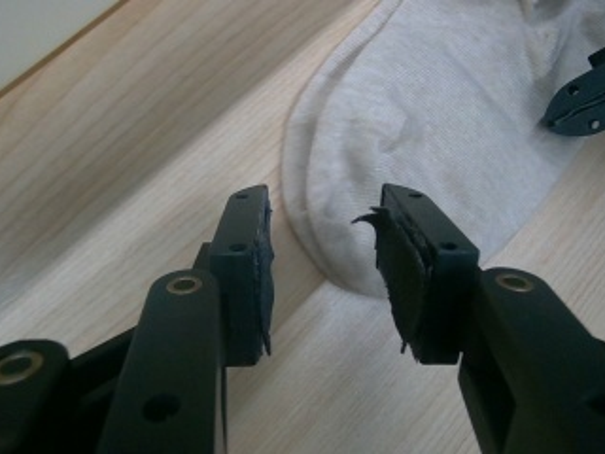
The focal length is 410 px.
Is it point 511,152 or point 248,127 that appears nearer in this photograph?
point 248,127

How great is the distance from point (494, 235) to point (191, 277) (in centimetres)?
11.0

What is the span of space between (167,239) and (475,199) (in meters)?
0.102

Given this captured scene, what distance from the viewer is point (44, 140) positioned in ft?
0.372

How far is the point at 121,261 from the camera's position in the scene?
0.377ft

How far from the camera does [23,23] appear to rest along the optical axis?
95 millimetres

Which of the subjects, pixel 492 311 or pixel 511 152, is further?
pixel 511 152

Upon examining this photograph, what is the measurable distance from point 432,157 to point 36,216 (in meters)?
0.122

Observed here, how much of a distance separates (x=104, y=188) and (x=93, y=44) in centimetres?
4.3

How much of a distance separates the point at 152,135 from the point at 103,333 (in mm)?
58

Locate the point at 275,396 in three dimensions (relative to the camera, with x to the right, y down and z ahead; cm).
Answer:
(-0.8, 5.0, 12.1)

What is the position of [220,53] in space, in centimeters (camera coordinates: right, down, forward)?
(-2.6, -5.4, 12.7)

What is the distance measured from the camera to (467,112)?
0.145 meters

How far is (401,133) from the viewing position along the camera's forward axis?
0.137 metres

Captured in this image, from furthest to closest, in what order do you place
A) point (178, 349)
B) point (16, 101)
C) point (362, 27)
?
point (362, 27)
point (16, 101)
point (178, 349)

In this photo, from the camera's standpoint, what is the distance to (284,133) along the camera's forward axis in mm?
129

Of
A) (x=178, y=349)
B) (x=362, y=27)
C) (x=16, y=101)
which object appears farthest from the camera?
(x=362, y=27)

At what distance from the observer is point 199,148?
123 mm

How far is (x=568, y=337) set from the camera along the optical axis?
0.195 feet

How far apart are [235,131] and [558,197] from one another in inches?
4.65

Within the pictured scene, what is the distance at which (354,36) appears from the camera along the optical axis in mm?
138

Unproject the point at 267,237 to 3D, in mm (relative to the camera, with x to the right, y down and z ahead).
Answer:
(-8, 2, 94)

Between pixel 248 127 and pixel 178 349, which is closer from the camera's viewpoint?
pixel 178 349
